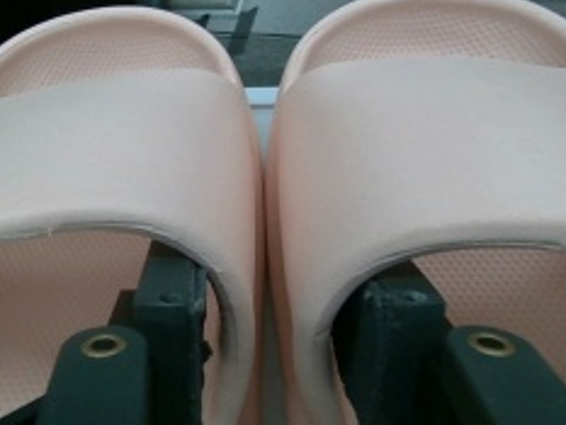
> Please verify whether the lens is less than 10 cm from the spot at (406,248).
[A] No
[B] Yes
B
> Camera-to-spot at (482,234) range?
[A] 16.5 cm
[B] 32.5 cm
[C] 8.4 cm
C
> Range to the spot at (185,32)?
[A] 40.0 cm
[B] 20.4 cm
[C] 10.4 cm
B
> What's the z-distance of the spot at (421,370) from the camera?
[A] 7.9 cm
[B] 3.7 cm
[C] 16.8 cm
[D] 1.8 cm
A
